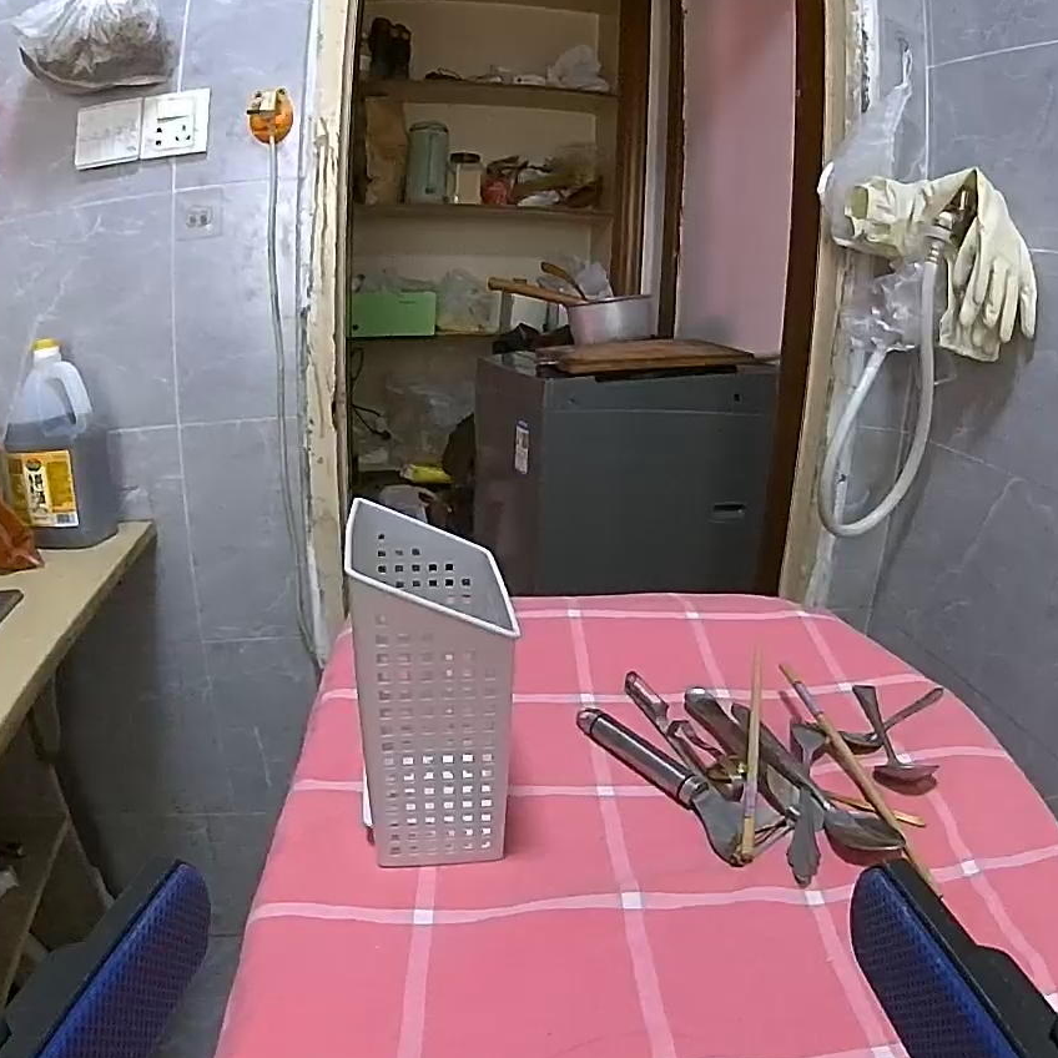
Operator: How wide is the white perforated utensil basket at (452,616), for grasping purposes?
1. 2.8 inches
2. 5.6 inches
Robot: 1. 2.8 inches
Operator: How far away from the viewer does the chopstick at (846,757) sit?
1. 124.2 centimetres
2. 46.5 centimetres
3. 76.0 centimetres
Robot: 2. 46.5 centimetres
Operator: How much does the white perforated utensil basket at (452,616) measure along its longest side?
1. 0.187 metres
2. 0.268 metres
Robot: 1. 0.187 metres
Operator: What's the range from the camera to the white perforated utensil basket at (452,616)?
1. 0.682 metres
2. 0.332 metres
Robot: 2. 0.332 metres
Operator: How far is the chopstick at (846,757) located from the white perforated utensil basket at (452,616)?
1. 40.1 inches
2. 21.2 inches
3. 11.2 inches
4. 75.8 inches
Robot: 3. 11.2 inches
